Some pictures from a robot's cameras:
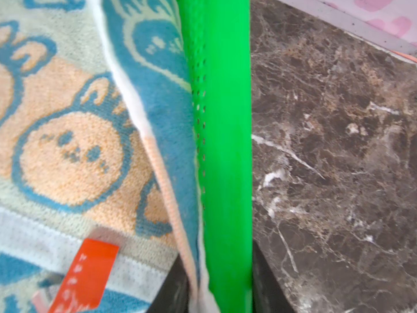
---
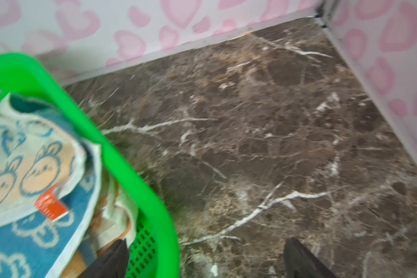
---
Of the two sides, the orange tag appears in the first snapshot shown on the left.
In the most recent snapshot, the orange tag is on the left.
